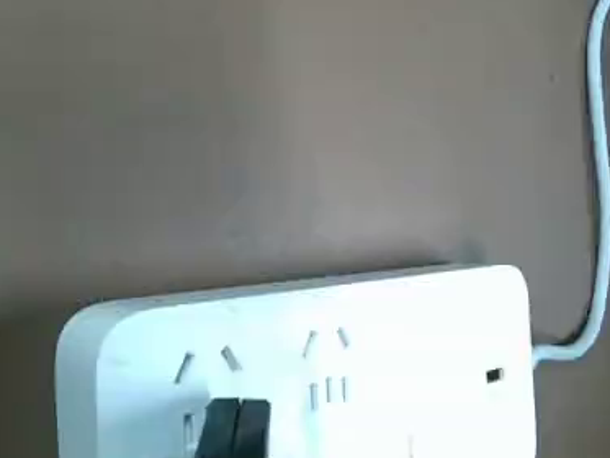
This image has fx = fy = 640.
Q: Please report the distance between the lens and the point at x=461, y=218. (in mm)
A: roughly 281mm
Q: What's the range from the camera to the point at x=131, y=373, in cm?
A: roughly 14.4cm
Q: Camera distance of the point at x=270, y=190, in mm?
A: roughly 210mm
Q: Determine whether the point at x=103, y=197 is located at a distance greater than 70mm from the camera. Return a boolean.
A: true
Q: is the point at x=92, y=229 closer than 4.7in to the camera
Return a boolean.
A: false
